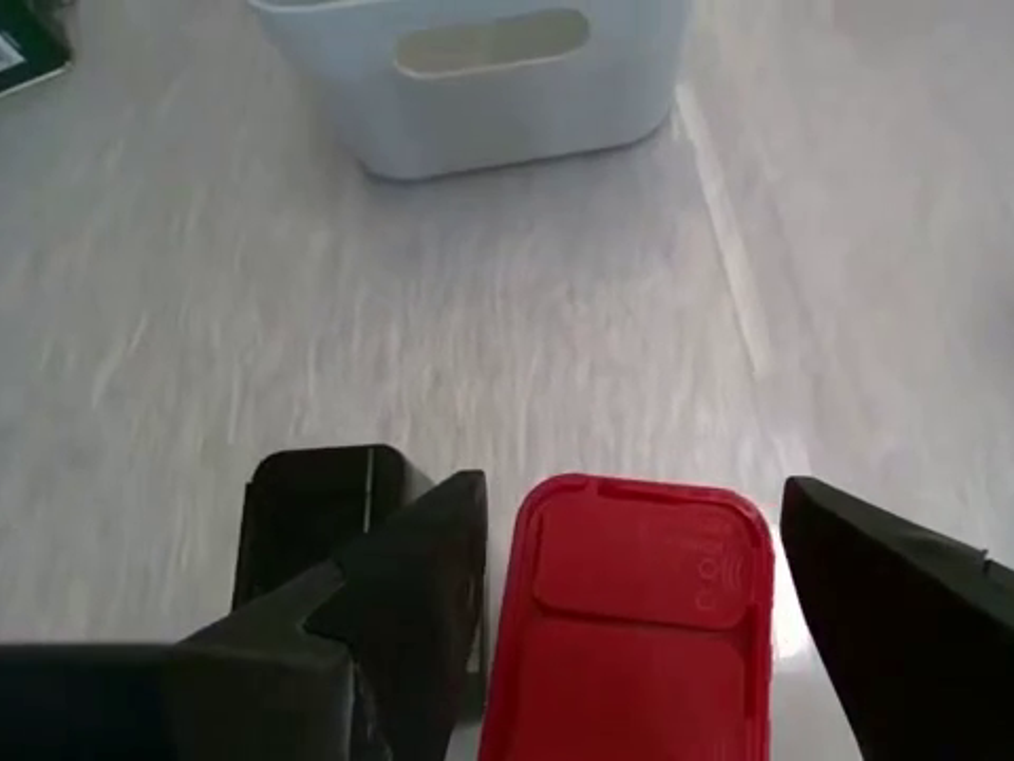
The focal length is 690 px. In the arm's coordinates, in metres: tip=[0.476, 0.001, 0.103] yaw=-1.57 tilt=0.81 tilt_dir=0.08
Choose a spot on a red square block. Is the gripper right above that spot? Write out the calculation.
Red square block: pixel (630, 616)
Where the gripper would land: (642, 527)
Error right in the picture ~ -0.003 m
Error up in the picture ~ -0.016 m
Picture right, in the arm's axes = (cos(yaw), sin(yaw)) = (cos(-1.57), sin(-1.57)) = (0.001, -1.000)
Picture up, in the arm's axes = (-sin(yaw), cos(yaw)) = (1.000, 0.001)
Move = error right * picture right + error up * picture up = -0.003 * (0.001, -1.000) + (-0.016) * (1.000, 0.001) = (-0.016, 0.003) m
New position = tip + move = (0.476, 0.001) + (-0.016, 0.003) = (0.460, 0.004) m
Distance to move = sqrt((-0.016)**2 + 0.003**2) = 0.016 m
Lined up (within 0.02 m)? 0.016 < 0.02, so yes
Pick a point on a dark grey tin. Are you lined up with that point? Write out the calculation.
Dark grey tin: pixel (317, 508)
Where the gripper would land: (642, 527)
Error right in the picture ~ -0.061 m
Error up in the picture ~ 0.004 m
Picture right, in the arm's axes = (cos(yaw), sin(yaw)) = (cos(-1.57), sin(-1.57)) = (0.001, -1.000)
Picture up, in the arm's axes = (-sin(yaw), cos(yaw)) = (1.000, 0.001)
Move = error right * picture right + error up * picture up = -0.061 * (0.001, -1.000) + 0.004 * (1.000, 0.001) = (0.004, 0.061) m
New position = tip + move = (0.476, 0.001) + (0.004, 0.061) = (0.480, 0.062) m
Distance to move = sqrt(0.004**2 + 0.061**2) = 0.061 m
Lined up (within 0.02 m)? 0.061 >= 0.02, so no
